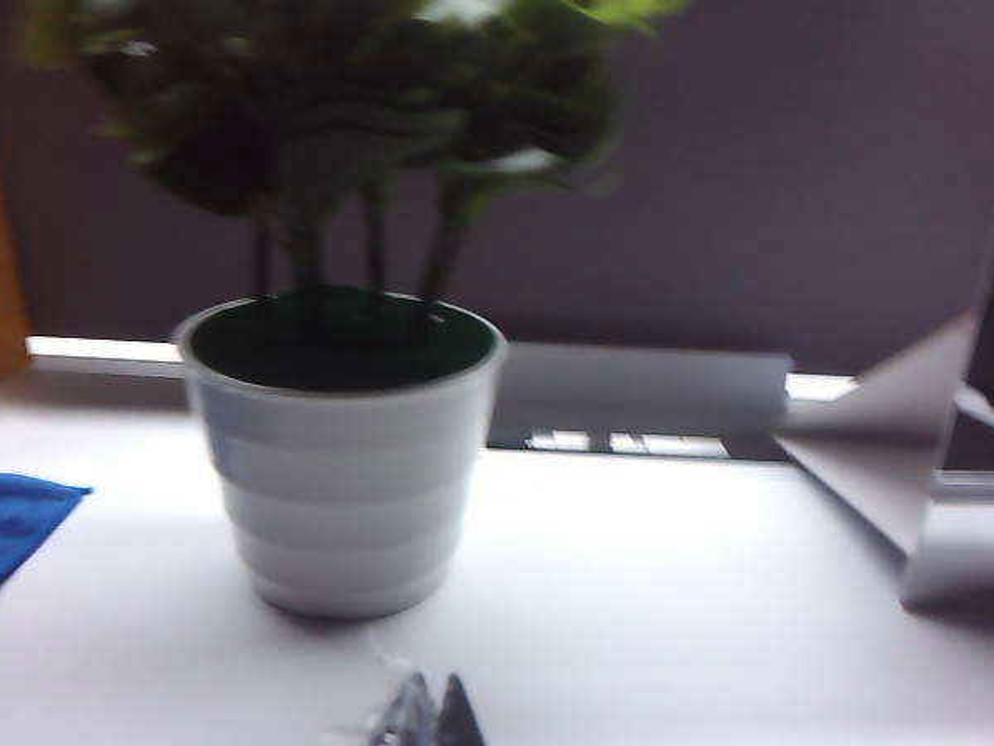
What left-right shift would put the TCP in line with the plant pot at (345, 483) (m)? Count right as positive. -0.064
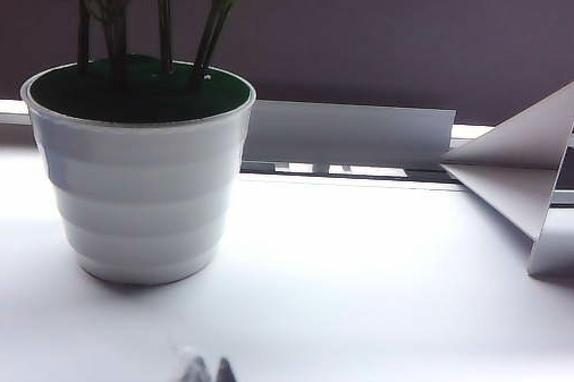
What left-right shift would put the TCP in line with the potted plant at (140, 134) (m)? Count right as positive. -0.063
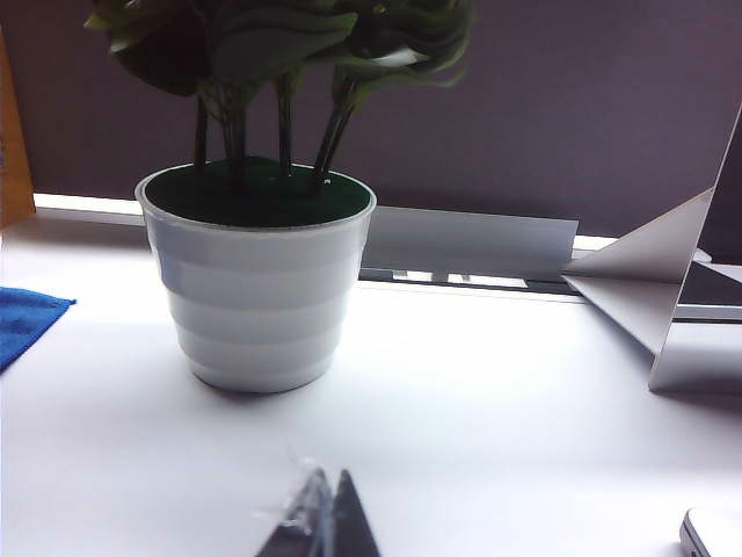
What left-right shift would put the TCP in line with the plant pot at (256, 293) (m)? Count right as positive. -0.069
